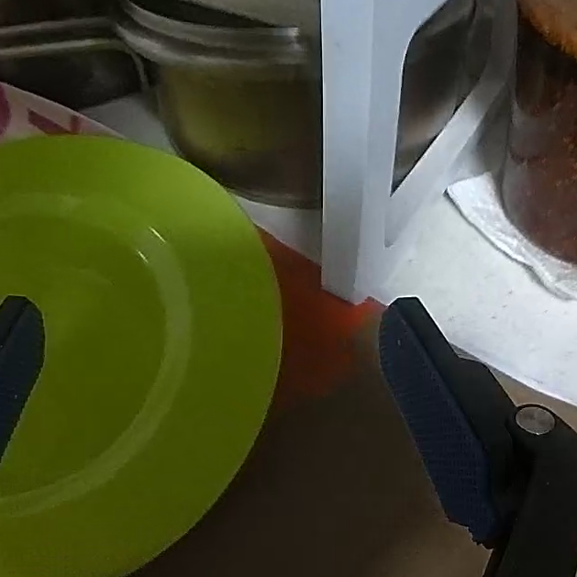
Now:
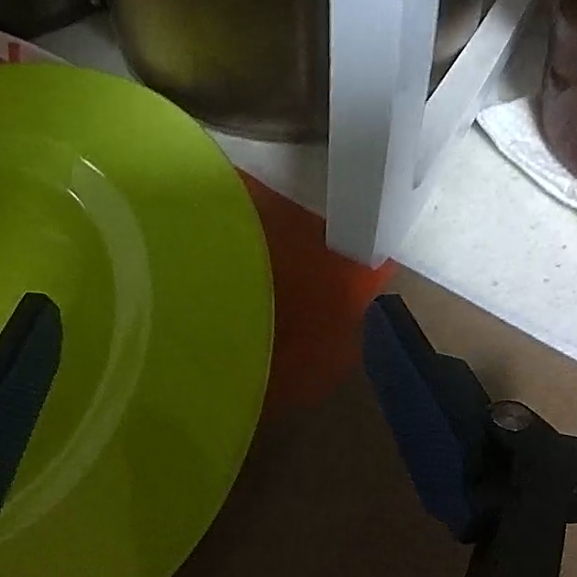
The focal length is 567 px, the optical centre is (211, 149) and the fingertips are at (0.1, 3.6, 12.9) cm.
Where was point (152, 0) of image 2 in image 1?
[194, 97]
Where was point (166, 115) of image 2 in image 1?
[205, 187]
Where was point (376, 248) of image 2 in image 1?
[356, 290]
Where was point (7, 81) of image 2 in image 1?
[72, 150]
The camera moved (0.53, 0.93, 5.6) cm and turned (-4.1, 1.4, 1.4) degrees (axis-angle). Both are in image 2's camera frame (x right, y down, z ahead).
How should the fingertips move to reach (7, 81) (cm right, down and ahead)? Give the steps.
Match in image 1: (72, 150)
Lens distortion: too large to triangulate
Depth by eye ≈ 20.7 cm
Right of the camera ≈ -7.8 cm
Down from the camera ≈ -2.6 cm
From the fingertips = (right, down, depth) − fingertips = (-7.8, -2.6, 20.7) − (0.1, 3.6, 12.9) = (-7.9, -6.2, 7.8) cm
If I closed now, would that point be between the fingertips? no
